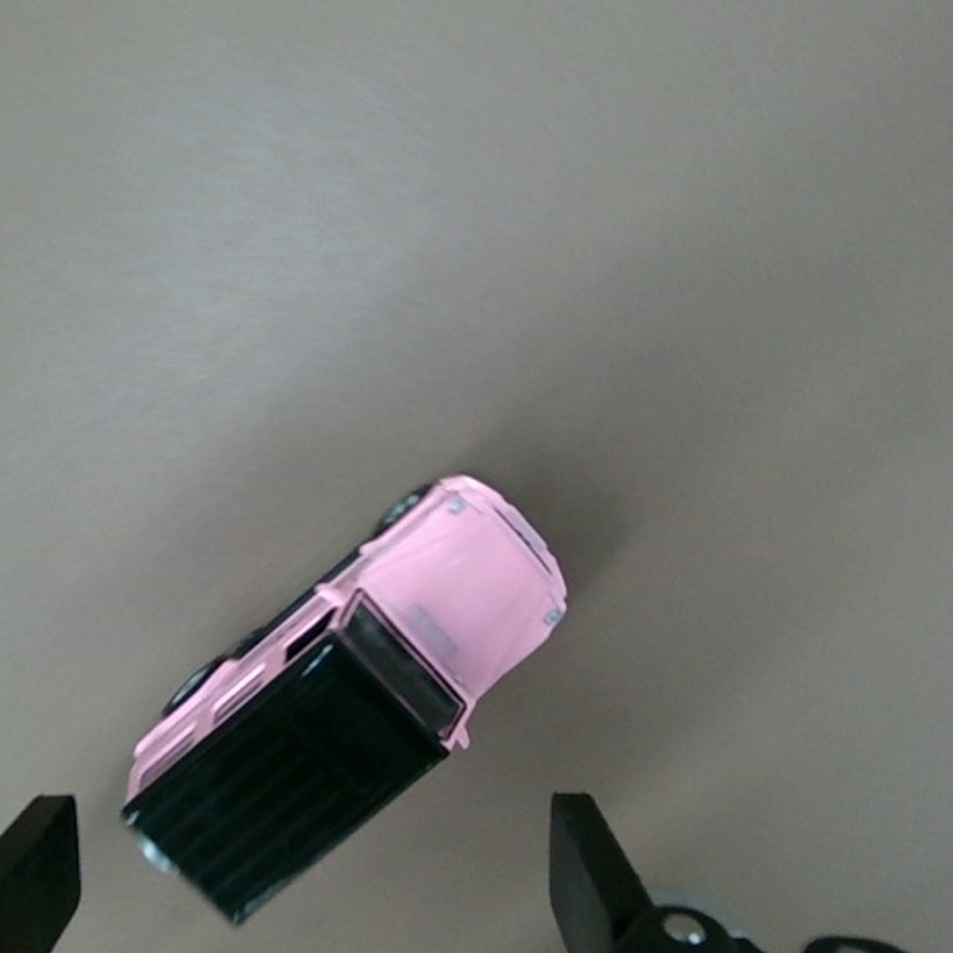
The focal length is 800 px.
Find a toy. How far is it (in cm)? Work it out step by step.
Pixel: (315, 722)
Edges: (152, 859), (536, 536)
Span in pixels = √((536 - 152)² + (859 - 536)²) = 502 px
Physical span ≈ 12.7 cm
Depth = focal length · physical span / span in pixels = 800 · 12.7 / 502 = 20.2 cm
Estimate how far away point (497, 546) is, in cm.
20.6
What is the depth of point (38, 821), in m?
0.14
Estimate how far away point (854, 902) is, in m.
0.26
